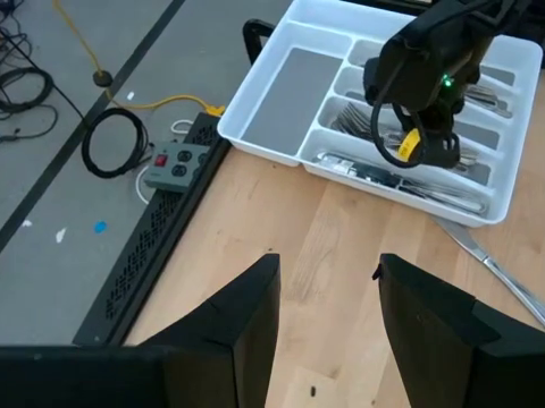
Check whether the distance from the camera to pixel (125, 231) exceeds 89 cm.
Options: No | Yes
Yes
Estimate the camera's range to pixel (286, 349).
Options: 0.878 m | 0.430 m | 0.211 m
0.430 m
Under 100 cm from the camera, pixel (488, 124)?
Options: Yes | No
Yes
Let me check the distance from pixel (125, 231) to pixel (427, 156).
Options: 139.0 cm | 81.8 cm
139.0 cm
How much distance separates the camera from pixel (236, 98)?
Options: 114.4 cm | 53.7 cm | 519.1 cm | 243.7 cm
53.7 cm
